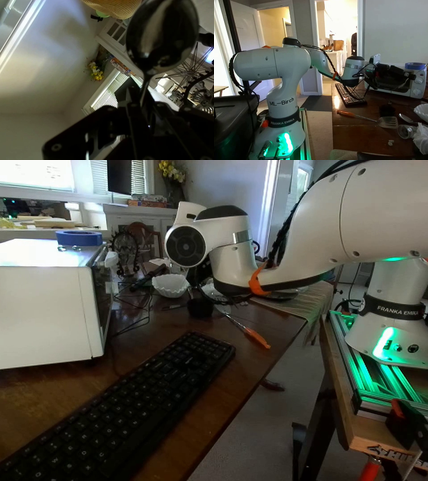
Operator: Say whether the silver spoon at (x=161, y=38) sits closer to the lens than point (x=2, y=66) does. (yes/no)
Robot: yes
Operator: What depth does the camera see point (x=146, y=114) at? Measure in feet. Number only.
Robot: 0.5
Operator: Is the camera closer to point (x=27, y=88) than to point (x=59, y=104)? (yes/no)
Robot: yes
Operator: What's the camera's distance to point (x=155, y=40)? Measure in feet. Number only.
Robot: 0.4
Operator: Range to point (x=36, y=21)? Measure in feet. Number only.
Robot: 5.3
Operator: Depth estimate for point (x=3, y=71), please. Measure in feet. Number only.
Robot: 5.7
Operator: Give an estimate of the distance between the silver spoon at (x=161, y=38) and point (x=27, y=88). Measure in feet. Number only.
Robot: 7.2
